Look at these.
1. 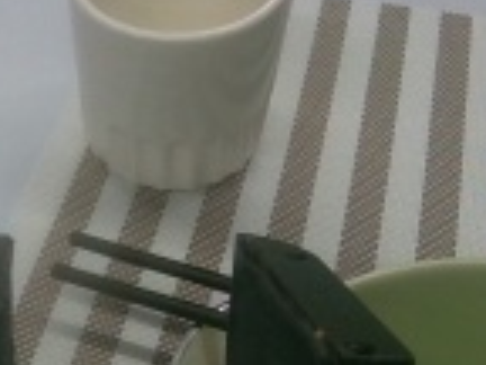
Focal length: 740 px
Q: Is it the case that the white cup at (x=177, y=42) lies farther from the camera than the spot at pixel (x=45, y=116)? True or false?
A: False.
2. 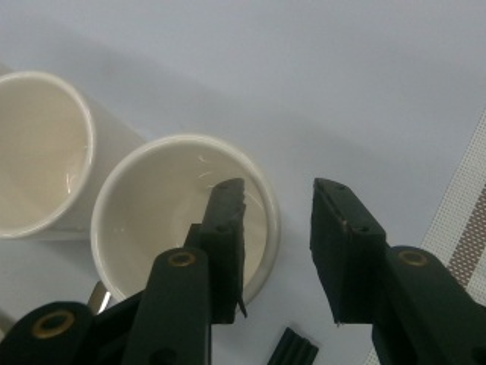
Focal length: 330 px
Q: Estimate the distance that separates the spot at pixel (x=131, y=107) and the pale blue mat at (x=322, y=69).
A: 11.1 centimetres.
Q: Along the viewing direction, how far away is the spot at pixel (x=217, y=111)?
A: 18.5 centimetres.
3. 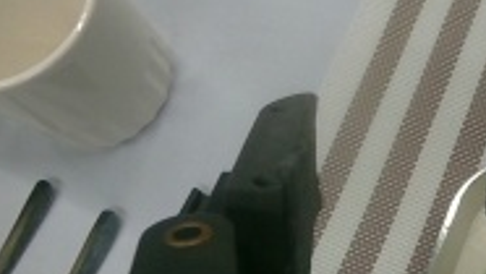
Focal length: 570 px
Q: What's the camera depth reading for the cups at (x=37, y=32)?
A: 25.0 centimetres.
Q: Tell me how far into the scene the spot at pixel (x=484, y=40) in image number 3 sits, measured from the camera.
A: 22.0 centimetres.
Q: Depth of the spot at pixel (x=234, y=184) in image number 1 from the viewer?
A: 25.7 centimetres.
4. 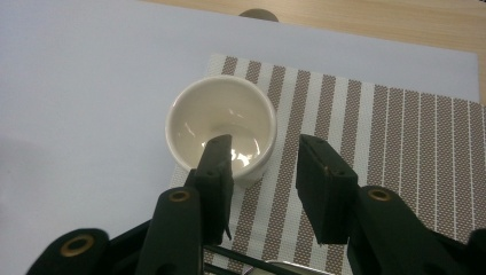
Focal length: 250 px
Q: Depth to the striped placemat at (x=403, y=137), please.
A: 20.2 centimetres.
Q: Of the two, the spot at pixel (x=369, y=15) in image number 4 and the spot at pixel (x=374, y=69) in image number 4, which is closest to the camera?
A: The spot at pixel (x=374, y=69) in image number 4.
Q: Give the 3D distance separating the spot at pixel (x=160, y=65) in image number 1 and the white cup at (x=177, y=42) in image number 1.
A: 0.9 centimetres.
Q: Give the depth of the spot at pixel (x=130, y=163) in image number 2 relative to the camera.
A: 11.3 centimetres.
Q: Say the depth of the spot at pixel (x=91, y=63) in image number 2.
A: 20.3 centimetres.
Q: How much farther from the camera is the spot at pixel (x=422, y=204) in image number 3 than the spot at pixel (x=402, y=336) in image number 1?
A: 4.1 centimetres.
